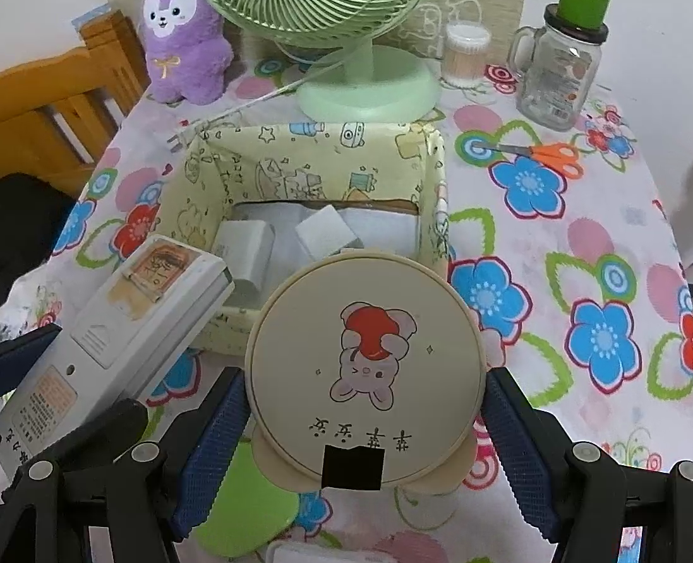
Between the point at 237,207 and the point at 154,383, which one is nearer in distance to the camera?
the point at 154,383

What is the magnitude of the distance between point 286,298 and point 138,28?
0.60 meters

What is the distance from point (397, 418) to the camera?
108 mm

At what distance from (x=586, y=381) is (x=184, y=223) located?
33.5 cm

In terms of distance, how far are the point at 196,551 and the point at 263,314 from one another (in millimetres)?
240

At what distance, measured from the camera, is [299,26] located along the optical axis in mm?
269

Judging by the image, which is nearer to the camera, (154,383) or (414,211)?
(154,383)

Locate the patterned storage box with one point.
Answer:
(429, 170)

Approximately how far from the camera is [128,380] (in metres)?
0.12

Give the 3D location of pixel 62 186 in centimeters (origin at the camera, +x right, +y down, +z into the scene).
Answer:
(-71.5, -23.1, 76.1)

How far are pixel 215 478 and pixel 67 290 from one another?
0.38 m

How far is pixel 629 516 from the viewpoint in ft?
0.18

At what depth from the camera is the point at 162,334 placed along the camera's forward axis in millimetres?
125

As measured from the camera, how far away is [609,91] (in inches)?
16.65

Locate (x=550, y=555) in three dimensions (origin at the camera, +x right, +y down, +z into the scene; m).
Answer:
(0.145, 0.202, 0.202)

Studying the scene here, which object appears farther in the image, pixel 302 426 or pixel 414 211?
pixel 414 211

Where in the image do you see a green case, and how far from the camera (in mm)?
(243, 517), 234 mm

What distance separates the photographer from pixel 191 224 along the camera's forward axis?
27.9 cm

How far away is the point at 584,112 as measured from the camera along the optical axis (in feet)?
1.33

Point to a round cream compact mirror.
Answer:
[364, 369]
